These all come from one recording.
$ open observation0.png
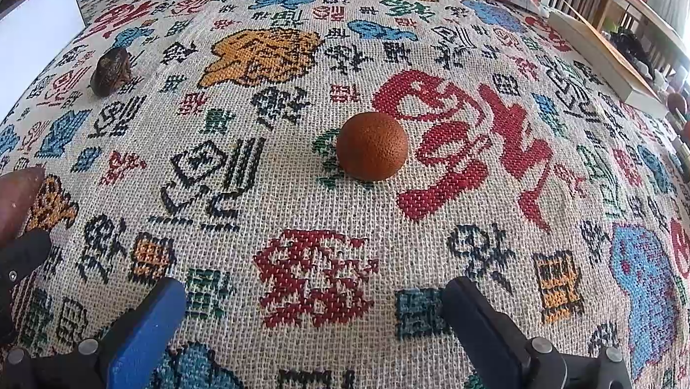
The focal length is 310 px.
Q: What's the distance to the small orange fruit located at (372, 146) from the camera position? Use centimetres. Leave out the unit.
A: 12.5
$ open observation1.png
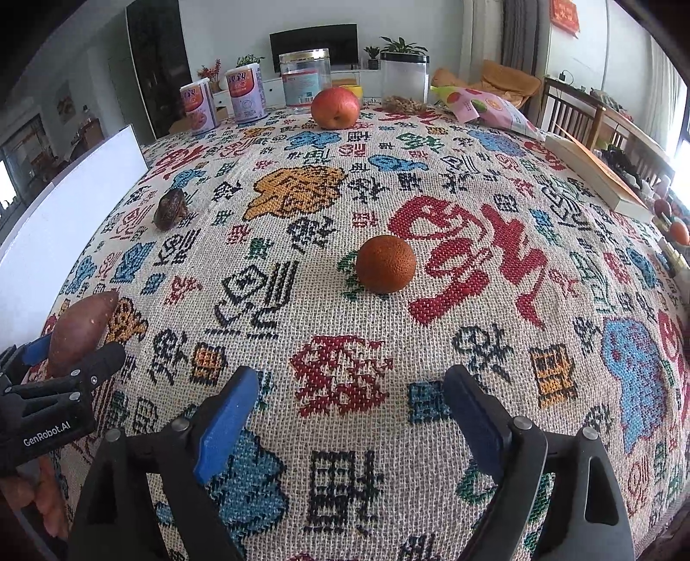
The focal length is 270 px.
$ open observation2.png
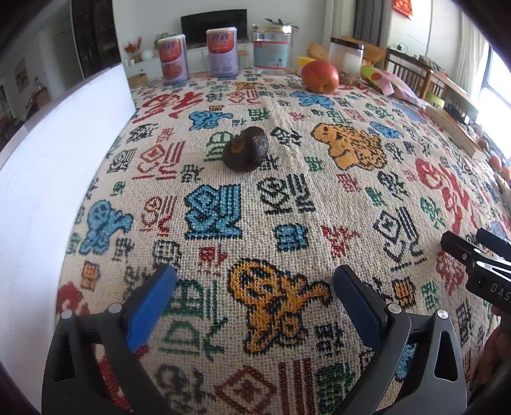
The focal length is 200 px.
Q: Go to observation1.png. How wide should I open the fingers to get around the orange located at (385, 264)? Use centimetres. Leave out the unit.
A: 3.2
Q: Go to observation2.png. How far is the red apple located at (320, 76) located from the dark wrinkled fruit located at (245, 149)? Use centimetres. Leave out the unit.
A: 24.0
